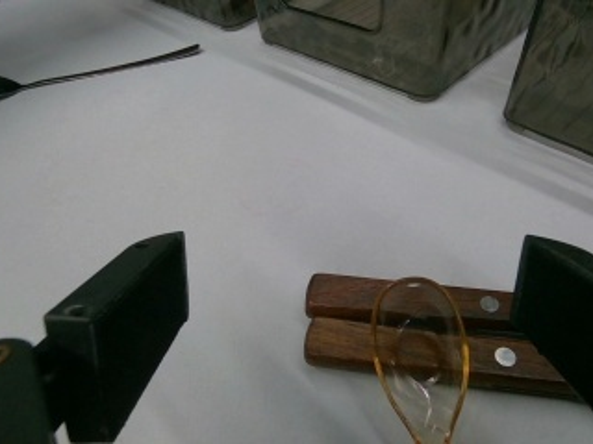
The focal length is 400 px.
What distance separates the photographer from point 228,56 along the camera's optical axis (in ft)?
0.96

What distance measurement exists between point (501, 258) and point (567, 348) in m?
0.08

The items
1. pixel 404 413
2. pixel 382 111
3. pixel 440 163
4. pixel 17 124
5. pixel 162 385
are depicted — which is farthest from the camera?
pixel 17 124

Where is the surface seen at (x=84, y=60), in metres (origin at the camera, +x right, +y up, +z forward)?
(-0.169, 0.129, 0.324)

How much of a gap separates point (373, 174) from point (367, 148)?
0.02m

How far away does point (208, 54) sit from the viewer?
11.80 inches

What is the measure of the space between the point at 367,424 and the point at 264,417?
0.107 feet

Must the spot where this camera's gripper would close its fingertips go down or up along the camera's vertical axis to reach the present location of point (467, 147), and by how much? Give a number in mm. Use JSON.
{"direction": "up", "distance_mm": 43}

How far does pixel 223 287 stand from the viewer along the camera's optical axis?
0.533 feet

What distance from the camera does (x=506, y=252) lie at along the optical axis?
0.499ft

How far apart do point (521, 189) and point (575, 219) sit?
2.4 centimetres

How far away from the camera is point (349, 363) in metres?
0.13

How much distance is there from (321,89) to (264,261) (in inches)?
5.03

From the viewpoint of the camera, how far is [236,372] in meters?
0.14

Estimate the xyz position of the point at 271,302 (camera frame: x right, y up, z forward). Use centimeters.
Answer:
(-0.9, -3.1, 15.4)

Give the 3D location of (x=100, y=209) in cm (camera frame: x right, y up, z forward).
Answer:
(-9.8, 0.6, 20.5)

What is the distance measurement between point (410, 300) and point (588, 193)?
0.323 ft

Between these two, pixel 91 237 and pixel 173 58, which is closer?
pixel 91 237

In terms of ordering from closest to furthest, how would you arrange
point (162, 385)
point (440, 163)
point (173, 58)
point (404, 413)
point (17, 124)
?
point (404, 413)
point (162, 385)
point (440, 163)
point (17, 124)
point (173, 58)

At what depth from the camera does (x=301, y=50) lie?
0.892 feet

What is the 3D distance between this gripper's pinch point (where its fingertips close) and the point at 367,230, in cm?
6.0

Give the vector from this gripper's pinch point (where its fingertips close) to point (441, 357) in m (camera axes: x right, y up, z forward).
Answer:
(0.032, -0.035, 0.009)

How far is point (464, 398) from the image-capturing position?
12.2cm

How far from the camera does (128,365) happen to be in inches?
2.74

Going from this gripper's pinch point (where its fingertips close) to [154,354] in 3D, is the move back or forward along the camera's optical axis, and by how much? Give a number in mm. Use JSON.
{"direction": "back", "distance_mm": 33}

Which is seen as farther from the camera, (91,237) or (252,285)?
(91,237)

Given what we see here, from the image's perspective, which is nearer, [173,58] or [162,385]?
[162,385]
